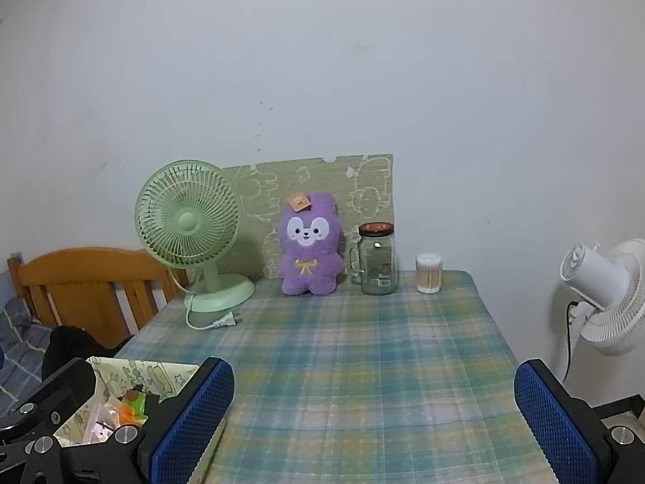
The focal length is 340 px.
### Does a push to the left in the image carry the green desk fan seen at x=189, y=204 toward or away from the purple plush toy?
away from

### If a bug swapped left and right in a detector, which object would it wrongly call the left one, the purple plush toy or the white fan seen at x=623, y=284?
the white fan

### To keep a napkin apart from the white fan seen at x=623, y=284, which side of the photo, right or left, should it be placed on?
left

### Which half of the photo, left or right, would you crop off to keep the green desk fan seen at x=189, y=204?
right

